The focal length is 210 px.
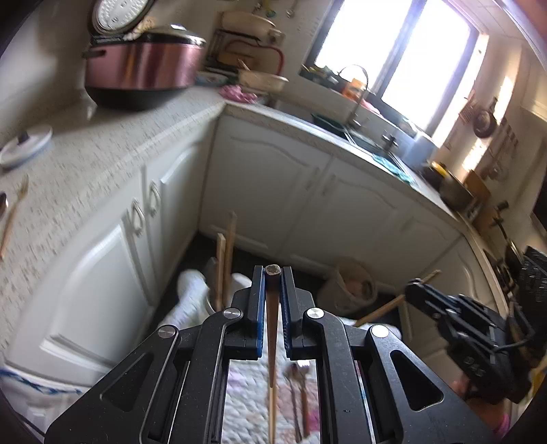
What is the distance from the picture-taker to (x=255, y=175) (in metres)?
0.848

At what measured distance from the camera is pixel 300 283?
1.154 meters

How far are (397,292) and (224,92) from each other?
155.6 centimetres

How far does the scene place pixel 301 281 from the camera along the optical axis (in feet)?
3.817

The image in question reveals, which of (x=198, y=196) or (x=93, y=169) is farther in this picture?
(x=198, y=196)

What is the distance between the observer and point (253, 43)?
88.0 cm

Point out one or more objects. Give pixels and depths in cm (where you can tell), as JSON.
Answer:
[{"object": "quilted mat", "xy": [245, 393], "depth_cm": 30.3}, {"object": "dark chopstick", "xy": [272, 328]}, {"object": "fork", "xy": [301, 367], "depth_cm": 36.7}]

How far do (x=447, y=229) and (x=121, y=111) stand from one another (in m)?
1.445

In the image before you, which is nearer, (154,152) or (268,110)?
(154,152)

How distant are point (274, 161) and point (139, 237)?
557mm

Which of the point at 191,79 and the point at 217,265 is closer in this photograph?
the point at 217,265

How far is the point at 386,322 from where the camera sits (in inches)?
42.15

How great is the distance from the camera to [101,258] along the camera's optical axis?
11.69 inches

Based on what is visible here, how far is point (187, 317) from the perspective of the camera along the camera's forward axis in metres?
0.380

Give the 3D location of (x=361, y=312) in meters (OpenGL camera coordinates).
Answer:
(0.534, -0.518, -1.074)

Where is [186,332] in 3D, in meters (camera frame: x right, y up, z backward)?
(-0.034, -0.044, -0.072)

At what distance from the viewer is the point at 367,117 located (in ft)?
3.338

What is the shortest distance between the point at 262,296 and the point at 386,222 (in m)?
0.968
